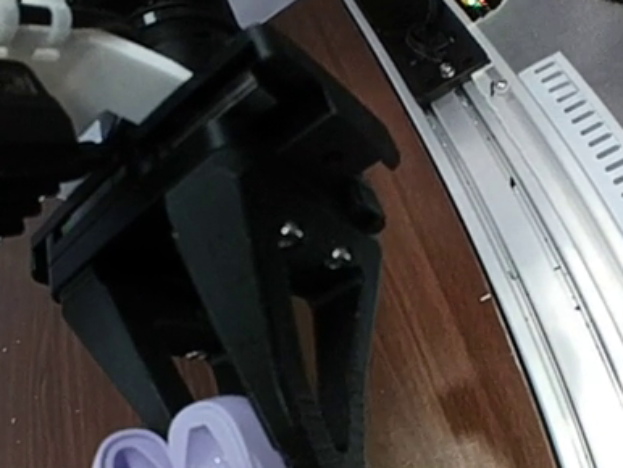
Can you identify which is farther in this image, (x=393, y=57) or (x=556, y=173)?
(x=393, y=57)

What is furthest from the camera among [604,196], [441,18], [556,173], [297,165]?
[441,18]

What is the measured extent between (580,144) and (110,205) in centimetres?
31.5

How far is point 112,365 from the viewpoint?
0.398 feet

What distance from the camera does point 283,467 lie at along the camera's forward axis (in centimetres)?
10.1

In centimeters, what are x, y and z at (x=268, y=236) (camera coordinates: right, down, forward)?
(-0.9, 0.0, 11.0)

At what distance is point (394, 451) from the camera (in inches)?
12.48

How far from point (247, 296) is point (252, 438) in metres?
0.028

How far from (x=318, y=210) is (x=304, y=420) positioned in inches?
1.99

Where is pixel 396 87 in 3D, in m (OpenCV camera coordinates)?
(0.072, -0.123, 0.445)

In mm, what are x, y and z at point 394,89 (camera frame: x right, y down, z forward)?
(72, -122, 449)

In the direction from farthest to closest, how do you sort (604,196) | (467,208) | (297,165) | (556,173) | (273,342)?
(467,208)
(556,173)
(604,196)
(297,165)
(273,342)

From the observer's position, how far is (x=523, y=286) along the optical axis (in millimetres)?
321

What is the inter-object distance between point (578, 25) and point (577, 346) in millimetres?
248

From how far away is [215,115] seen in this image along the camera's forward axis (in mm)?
120

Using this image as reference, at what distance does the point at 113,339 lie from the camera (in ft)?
0.398

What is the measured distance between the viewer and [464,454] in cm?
29.4

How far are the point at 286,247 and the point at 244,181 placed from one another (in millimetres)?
19

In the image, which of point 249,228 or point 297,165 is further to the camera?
point 297,165

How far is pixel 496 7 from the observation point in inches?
16.58

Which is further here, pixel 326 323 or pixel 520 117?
pixel 520 117

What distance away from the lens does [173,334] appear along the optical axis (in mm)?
132

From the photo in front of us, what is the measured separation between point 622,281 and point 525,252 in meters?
0.066
